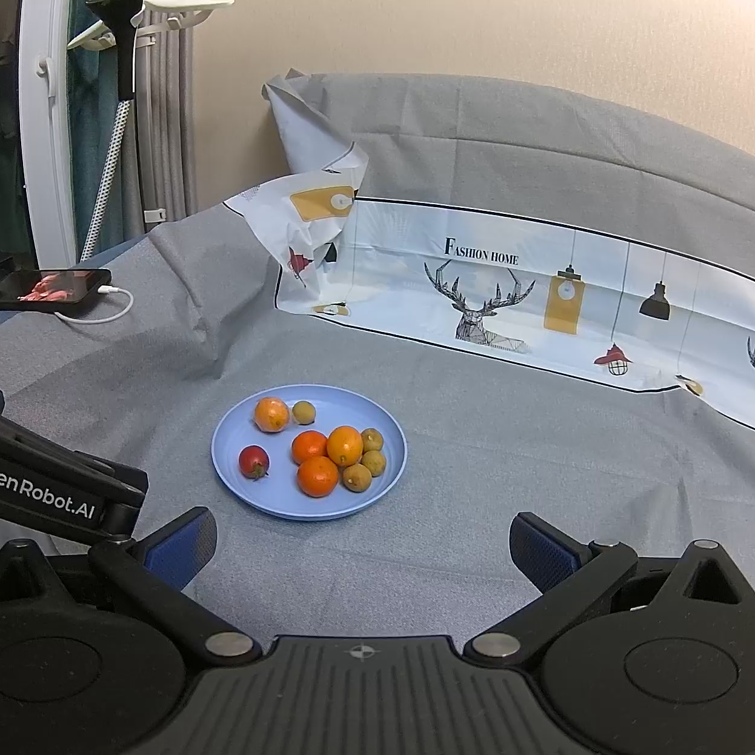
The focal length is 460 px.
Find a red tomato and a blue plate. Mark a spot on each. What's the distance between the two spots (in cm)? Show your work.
Red tomato: at (254, 460), depth ≈ 41.4 cm
Blue plate: at (275, 493), depth ≈ 41.1 cm
Gap across the image ≈ 3.6 cm
Depth gap = 41.4 − 41.1 = 0.3 cm
Distance = √(gap across the image² + depth gap²) = √(3.6² + 0.3²) = 3.6 cm
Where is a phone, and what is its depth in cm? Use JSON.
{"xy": [66, 291], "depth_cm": 37.3}
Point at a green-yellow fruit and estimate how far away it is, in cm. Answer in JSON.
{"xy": [372, 460], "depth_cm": 43.2}
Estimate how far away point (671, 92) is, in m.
0.558
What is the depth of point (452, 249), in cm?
71.9
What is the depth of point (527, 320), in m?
0.720
